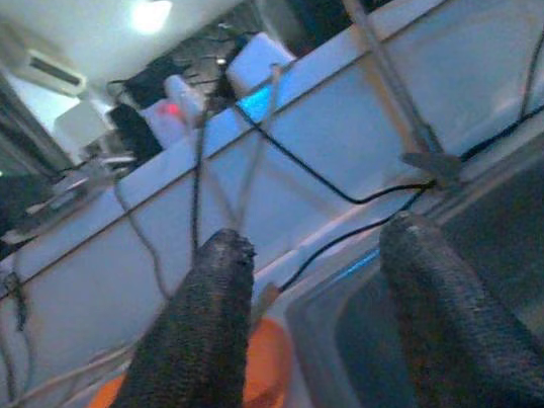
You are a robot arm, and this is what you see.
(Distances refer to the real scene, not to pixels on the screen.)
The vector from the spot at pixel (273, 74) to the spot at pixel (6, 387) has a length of 53.5 cm.
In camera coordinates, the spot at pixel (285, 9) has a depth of 62.4 cm.
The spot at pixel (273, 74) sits 47.9 cm from the camera.
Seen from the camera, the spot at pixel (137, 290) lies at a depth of 53.0 cm.
